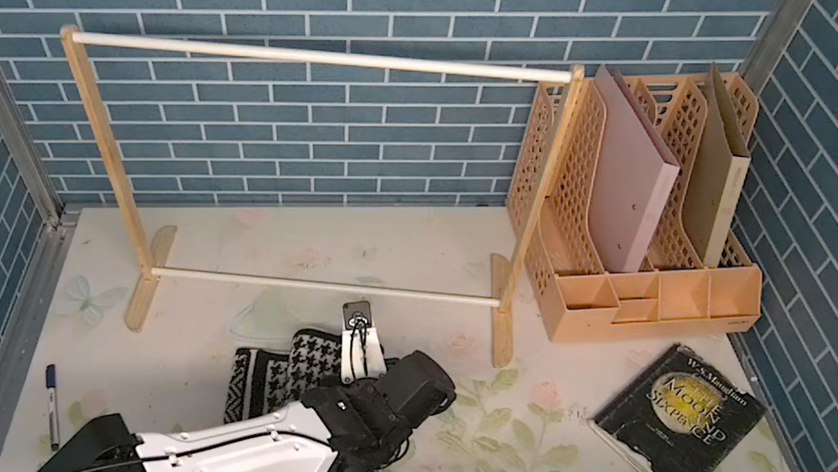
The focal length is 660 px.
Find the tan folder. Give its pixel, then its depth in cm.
(722, 160), 90.1 cm
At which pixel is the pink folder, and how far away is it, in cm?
(636, 171), 89.0 cm
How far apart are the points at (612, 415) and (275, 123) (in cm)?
70.3
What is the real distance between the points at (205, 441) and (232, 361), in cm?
50.4
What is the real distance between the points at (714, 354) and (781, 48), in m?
0.474
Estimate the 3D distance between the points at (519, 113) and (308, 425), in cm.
72.6
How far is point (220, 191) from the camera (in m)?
1.252
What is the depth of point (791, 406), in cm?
98.1
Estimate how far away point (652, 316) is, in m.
1.040
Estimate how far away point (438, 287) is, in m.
1.142
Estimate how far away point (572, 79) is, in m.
0.737
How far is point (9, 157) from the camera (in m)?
1.135
